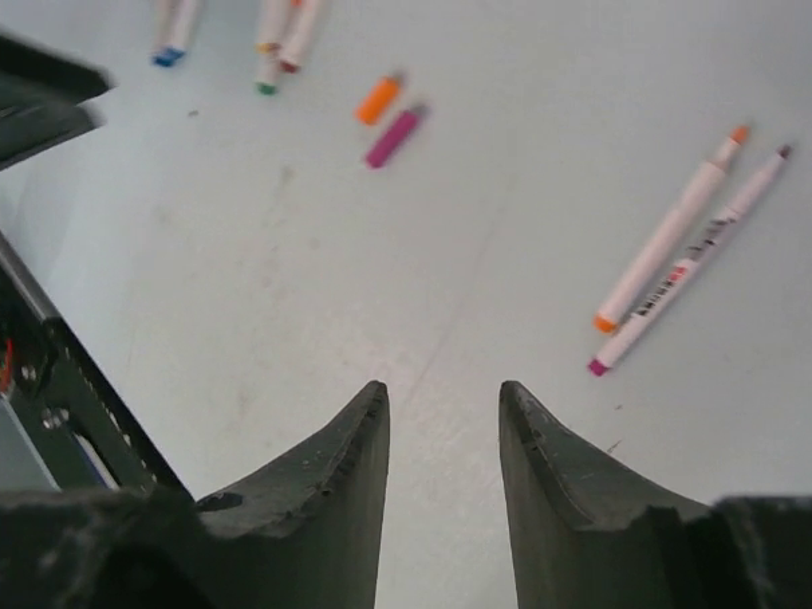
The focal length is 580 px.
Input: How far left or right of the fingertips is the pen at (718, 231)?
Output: 126 millimeters right
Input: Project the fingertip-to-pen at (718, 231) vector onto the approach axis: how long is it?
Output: 118 millimeters
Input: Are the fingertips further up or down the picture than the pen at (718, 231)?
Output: down
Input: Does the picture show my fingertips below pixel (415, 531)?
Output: no
